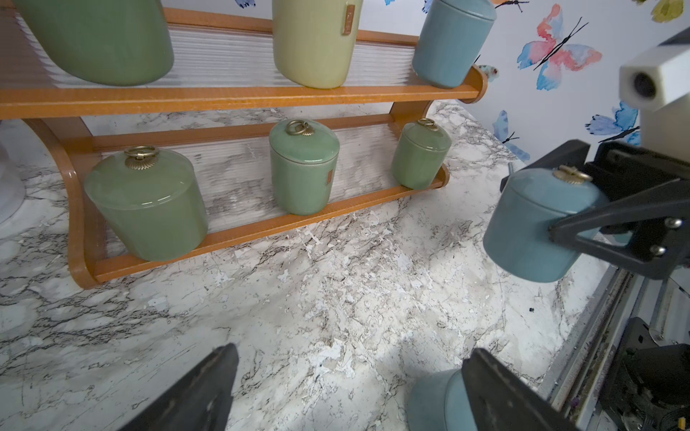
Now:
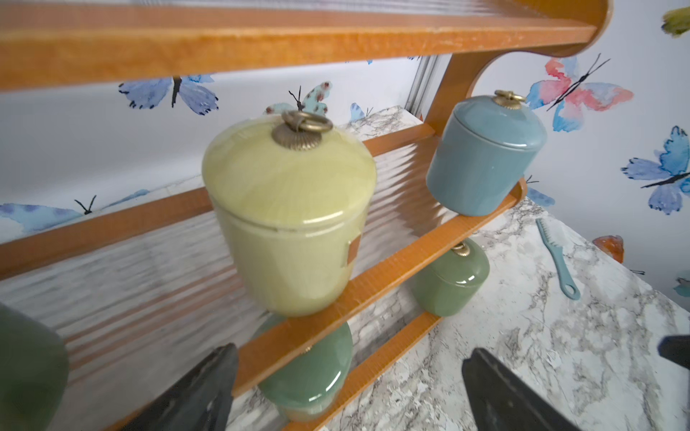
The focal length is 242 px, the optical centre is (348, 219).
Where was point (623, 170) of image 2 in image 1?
[587, 126]
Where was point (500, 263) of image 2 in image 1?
[468, 181]
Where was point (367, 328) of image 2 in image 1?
[352, 189]
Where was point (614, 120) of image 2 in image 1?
[585, 79]
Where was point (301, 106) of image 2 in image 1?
hidden
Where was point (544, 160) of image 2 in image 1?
[525, 117]
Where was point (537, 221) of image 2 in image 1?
[509, 163]
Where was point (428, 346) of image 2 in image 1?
[396, 212]
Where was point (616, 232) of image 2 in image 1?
hidden
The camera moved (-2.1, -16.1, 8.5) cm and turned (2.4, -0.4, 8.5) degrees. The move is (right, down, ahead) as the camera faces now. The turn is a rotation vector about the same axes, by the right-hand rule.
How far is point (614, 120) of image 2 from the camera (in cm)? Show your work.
Same point in image 1: (585, 79)
Lens distortion: small, but non-square pixels can throw off triangulation
Estimated depth ≈ 44.3 cm
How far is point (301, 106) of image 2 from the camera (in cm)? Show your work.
Same point in image 1: hidden, so can't triangulate
Estimated depth ≈ 46.7 cm
